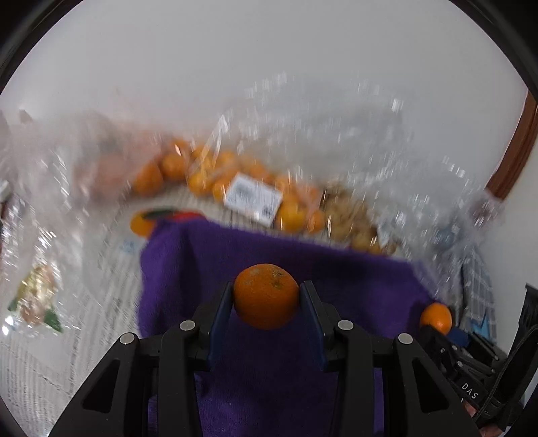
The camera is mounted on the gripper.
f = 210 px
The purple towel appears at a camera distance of 18.2 cm.
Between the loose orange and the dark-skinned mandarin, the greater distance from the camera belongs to the loose orange.
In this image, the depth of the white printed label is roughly 22.8 cm.
